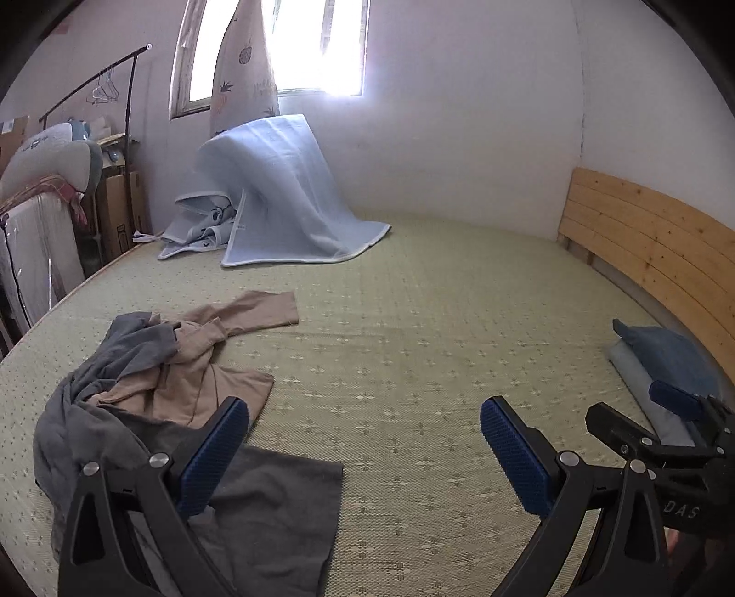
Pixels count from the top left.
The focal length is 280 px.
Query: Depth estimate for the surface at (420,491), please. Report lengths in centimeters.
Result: 23.7 centimeters.
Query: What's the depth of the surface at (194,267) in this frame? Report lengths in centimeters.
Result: 64.3 centimeters.
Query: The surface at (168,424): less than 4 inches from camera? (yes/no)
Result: No.
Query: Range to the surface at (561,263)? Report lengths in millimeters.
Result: 931 millimeters.
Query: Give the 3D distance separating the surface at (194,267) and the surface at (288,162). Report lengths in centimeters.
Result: 42.4 centimeters.
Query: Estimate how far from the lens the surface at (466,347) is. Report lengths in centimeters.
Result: 43.7 centimeters.
